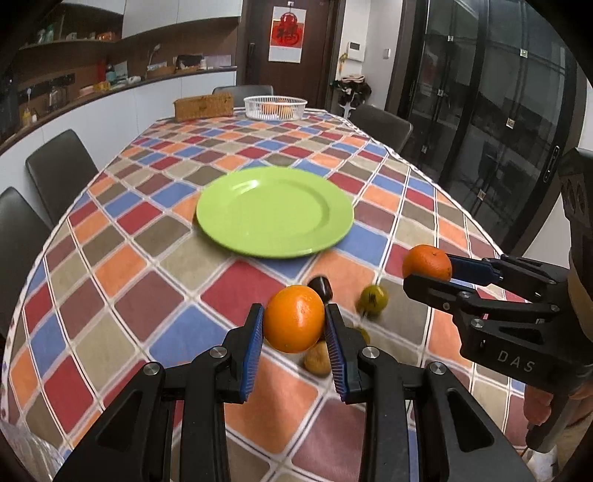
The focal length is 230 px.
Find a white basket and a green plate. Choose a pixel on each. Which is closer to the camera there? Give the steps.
White basket: pixel (260, 108), depth ≈ 71.4 cm
Green plate: pixel (258, 211), depth ≈ 31.6 cm
Compare the depths: 31.6 < 71.4
Closer: green plate
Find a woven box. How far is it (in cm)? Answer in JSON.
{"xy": [215, 104], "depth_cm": 75.5}
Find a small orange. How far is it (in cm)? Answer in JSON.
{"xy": [427, 260], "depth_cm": 14.2}
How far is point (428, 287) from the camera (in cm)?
12.7
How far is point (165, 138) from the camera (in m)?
0.593
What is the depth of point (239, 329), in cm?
9.3
